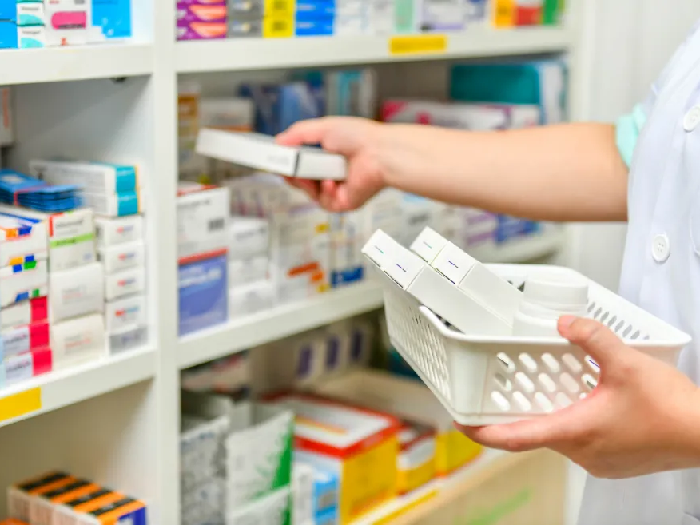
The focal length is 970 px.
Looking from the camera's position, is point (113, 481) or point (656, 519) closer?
point (656, 519)

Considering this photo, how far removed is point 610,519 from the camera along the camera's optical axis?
1.09 m

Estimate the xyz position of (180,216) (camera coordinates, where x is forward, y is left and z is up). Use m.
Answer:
(1.24, 0.22, 0.06)

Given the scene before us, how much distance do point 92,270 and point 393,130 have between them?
1.53 feet

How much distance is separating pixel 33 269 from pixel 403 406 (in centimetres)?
102

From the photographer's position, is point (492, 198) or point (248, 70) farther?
point (248, 70)

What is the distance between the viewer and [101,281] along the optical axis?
114cm

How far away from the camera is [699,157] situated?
923 millimetres

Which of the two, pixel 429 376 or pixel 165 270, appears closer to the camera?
pixel 429 376

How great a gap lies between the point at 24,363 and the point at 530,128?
72 centimetres

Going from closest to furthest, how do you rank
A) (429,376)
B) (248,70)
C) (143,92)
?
1. (429,376)
2. (143,92)
3. (248,70)

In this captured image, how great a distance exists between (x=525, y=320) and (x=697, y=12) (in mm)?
1346

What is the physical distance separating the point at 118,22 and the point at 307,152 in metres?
0.31

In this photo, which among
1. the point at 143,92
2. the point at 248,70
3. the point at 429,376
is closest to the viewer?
the point at 429,376

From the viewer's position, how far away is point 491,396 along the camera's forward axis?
83cm

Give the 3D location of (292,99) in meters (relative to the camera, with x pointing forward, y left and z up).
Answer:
(1.60, 0.10, 0.27)

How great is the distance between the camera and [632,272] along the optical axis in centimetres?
103

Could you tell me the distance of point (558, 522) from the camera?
6.98ft

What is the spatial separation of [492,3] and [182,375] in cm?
87

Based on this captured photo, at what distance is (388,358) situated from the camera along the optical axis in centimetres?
219

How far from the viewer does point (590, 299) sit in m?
1.02

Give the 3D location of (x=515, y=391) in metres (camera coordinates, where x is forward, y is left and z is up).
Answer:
(0.84, -0.14, -0.11)

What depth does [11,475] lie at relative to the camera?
138 cm
